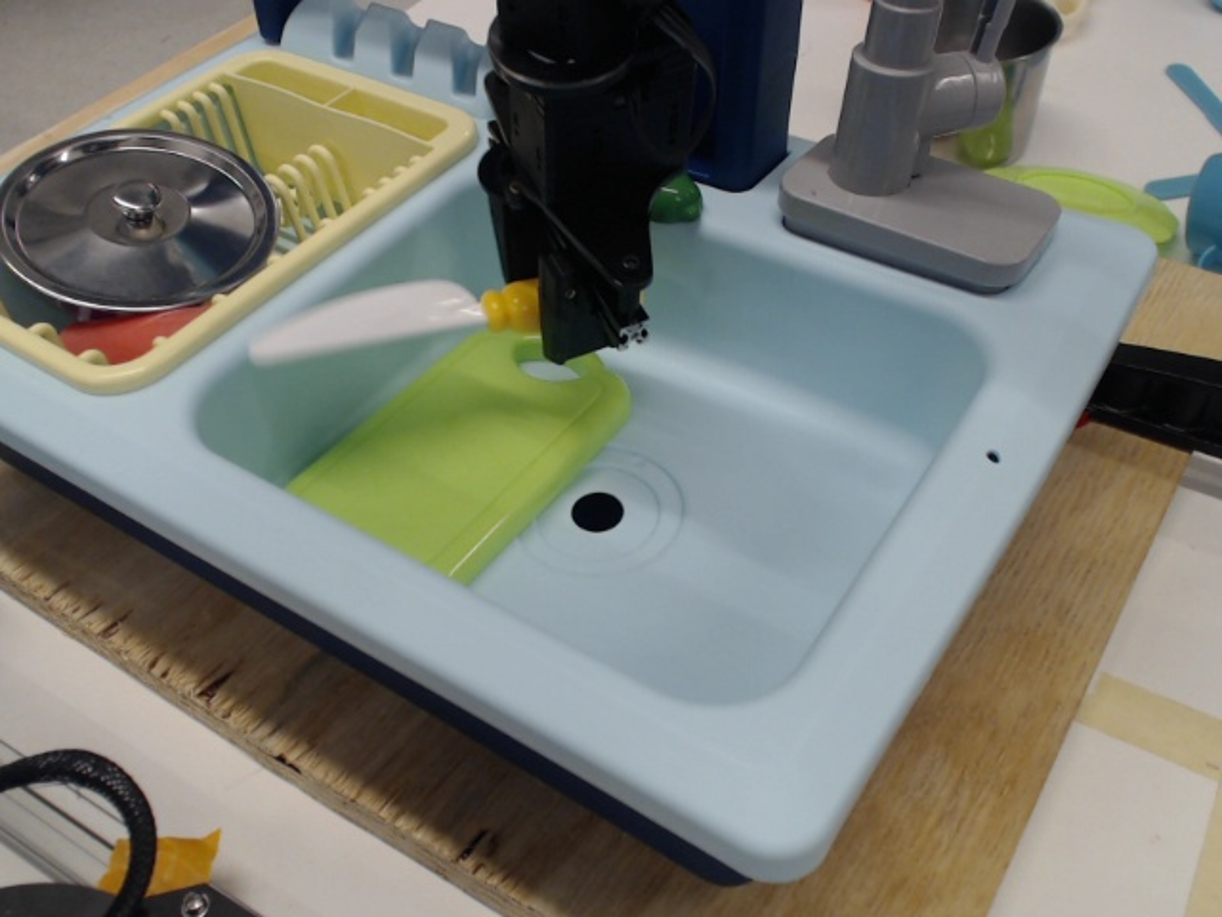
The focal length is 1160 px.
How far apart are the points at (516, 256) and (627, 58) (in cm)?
10.7
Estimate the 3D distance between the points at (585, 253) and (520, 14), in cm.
7.1
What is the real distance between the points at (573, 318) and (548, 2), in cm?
9.5
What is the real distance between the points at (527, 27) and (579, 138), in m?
0.034
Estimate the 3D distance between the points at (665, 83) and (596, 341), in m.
0.094
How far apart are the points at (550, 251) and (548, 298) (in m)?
0.052
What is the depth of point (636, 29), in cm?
29.1
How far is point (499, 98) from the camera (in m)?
0.357
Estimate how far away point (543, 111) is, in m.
0.308
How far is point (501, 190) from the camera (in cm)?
36.7
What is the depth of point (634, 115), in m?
0.321
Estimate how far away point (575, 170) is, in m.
0.327
